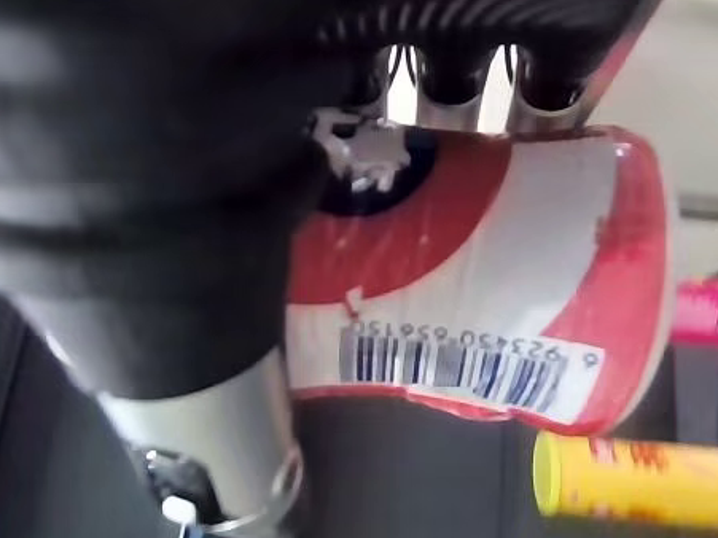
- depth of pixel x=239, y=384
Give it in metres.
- 0.070m or so.
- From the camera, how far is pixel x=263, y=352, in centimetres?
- 7.1cm or so.
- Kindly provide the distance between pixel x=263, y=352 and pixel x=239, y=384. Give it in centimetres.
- About 0.6cm, straight-line.
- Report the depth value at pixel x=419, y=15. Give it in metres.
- 0.065m from the camera.
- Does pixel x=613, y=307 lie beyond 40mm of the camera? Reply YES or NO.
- YES
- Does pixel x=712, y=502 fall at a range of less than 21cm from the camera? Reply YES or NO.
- NO
